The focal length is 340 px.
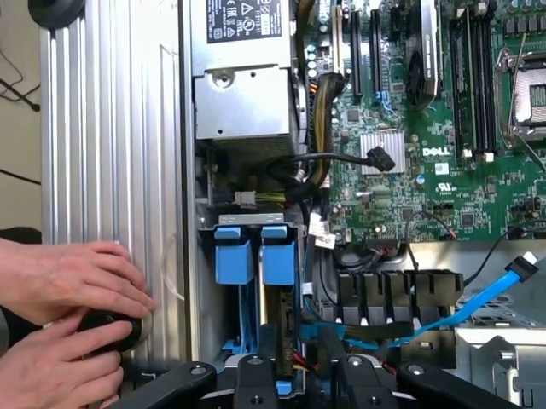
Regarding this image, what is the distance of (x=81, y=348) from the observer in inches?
12.74

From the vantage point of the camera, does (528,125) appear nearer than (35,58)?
Yes

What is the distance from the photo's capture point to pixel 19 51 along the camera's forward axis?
1.44 m

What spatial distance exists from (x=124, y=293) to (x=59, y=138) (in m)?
0.23

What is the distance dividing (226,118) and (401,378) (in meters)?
0.18

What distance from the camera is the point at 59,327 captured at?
1.130ft

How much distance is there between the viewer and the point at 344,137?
36.0 centimetres

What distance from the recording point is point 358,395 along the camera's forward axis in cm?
8.4

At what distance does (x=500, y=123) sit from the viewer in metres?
0.34

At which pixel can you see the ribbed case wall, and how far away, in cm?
(112, 128), 42.2 cm

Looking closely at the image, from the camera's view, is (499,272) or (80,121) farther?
(80,121)

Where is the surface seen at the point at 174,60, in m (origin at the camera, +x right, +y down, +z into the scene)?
(-0.122, -0.185, 0.415)

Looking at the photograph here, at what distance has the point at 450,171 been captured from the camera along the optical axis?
1.141ft

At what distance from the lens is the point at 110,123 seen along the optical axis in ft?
1.39

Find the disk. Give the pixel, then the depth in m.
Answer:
(280, 259), 0.227 m

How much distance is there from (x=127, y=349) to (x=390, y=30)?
46.0 centimetres

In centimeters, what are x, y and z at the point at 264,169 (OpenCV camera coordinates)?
(-0.9, -4.1, 35.0)

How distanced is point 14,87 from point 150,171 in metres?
1.49

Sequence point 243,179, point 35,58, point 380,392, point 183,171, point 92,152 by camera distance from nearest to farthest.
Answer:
point 380,392 < point 183,171 < point 243,179 < point 92,152 < point 35,58
